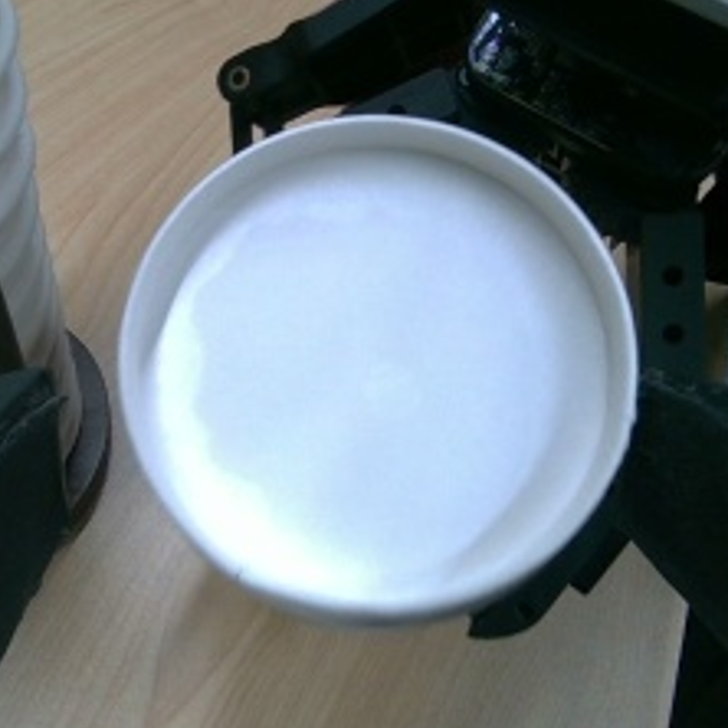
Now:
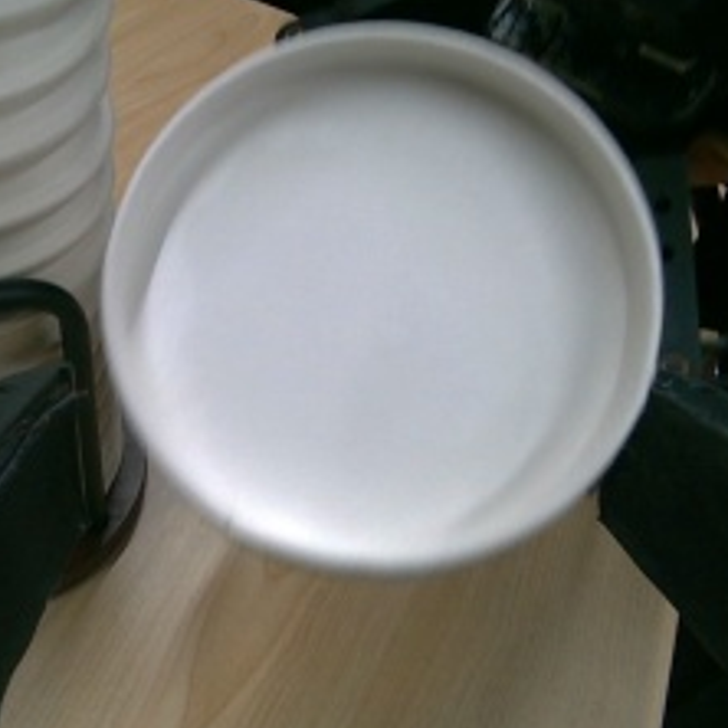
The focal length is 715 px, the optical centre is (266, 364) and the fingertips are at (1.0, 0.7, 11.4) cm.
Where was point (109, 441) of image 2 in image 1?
[66, 412]
